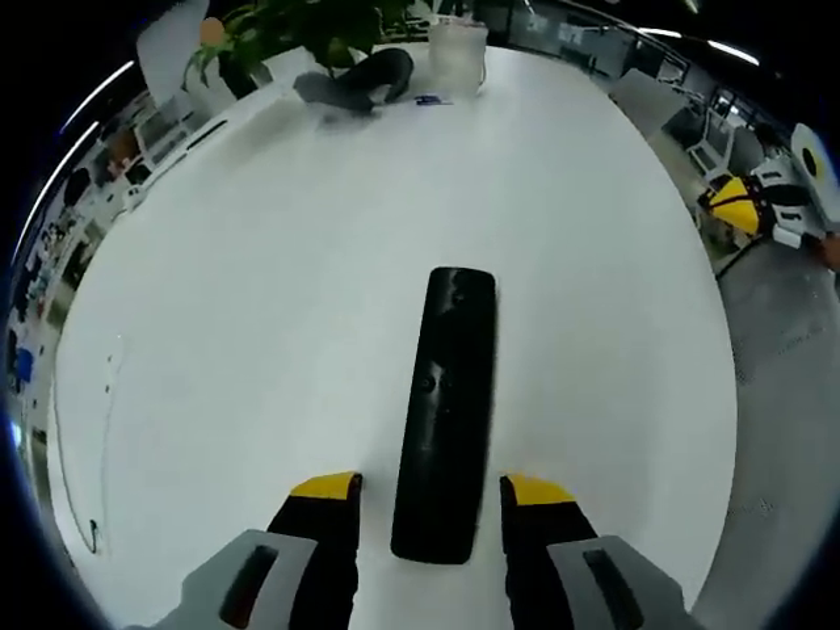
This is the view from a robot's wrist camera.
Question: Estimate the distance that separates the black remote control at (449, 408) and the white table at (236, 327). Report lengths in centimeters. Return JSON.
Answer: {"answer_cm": 15.4}

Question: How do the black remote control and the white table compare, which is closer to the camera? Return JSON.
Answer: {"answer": "black remote control"}

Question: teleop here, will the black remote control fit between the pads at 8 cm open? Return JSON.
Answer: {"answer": true}

